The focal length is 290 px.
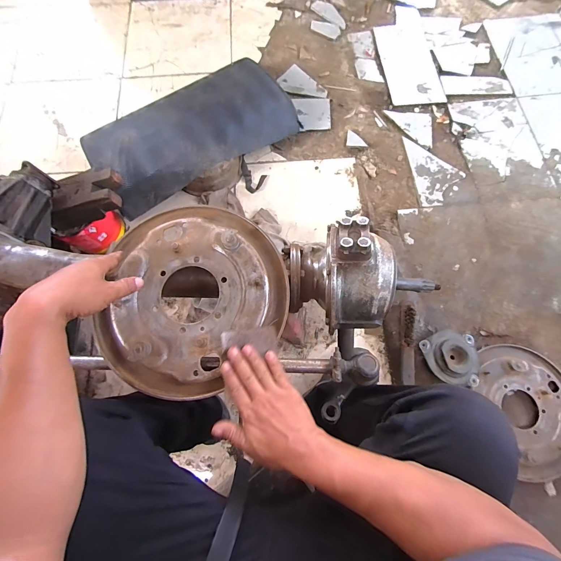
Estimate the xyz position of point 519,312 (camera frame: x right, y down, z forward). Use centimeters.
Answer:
(65.0, 8.7, 78.7)

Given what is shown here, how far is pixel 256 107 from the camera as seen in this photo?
2.840 feet

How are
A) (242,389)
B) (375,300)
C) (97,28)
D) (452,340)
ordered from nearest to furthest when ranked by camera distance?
(242,389), (375,300), (452,340), (97,28)

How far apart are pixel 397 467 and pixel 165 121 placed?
0.95m

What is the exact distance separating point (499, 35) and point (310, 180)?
0.94 metres

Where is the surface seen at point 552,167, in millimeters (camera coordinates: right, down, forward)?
(865, -361, 921)

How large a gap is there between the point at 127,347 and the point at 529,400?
91.4 cm

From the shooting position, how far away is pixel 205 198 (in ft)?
2.94

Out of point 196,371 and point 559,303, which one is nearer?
point 196,371

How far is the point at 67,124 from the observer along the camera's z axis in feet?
3.25

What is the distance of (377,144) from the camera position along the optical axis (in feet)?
3.16

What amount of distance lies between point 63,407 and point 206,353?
0.595ft

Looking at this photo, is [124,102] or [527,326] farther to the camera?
[124,102]

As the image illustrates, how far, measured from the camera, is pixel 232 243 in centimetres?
46.0

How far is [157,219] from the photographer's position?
493mm

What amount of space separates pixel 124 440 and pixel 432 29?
155.7 centimetres

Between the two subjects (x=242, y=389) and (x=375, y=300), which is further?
(x=375, y=300)

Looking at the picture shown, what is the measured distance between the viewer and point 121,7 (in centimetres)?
115.0

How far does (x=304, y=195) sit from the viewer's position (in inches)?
36.26

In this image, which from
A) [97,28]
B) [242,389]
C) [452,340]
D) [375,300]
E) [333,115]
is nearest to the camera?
[242,389]

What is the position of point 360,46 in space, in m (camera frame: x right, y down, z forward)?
(0.302, -0.889, 1.098)

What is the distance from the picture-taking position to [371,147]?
964mm

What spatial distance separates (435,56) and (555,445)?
4.155 feet
